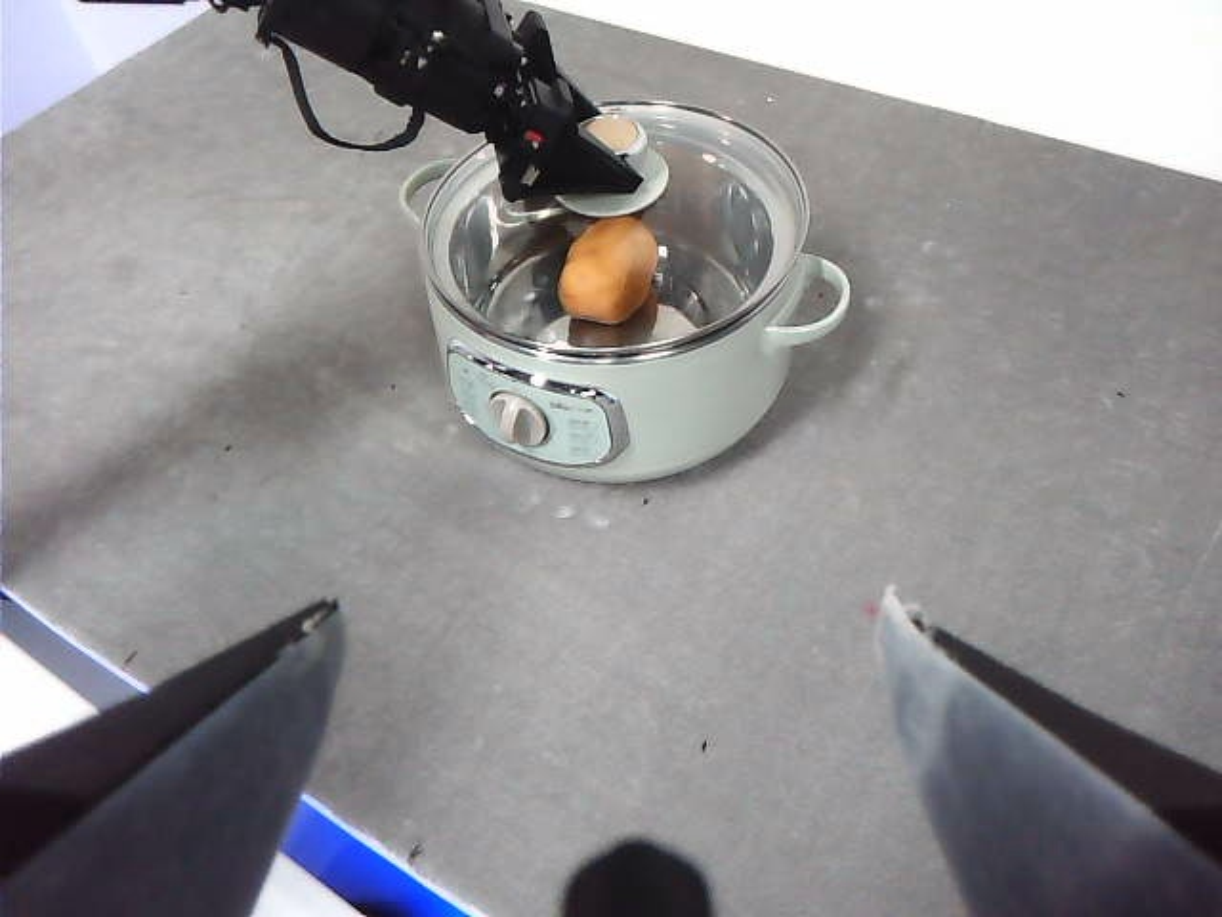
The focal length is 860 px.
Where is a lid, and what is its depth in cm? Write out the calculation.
Position in the image: (728, 220)
Endpoints: (424, 231), (804, 231)
Size in pixels = 804 - 424 = 380 px
Real size ≈ 24.0 cm
Distance = focal length · real size / size in pixels = 860 · 24.0 / 380 = 54.3 cm
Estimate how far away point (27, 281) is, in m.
0.712
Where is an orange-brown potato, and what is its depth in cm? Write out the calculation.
Position in the image: (613, 256)
Endpoints: (567, 256), (652, 279)
Size in pixels = √((652 - 567)² + (279 - 256)²) = 88 px
Real size ≈ 5.9 cm
Distance = focal length · real size / size in pixels = 860 · 5.9 / 88 = 57.7 cm
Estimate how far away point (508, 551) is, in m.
0.553
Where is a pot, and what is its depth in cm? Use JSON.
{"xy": [638, 400], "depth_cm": 49.2}
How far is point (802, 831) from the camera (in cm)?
44.9
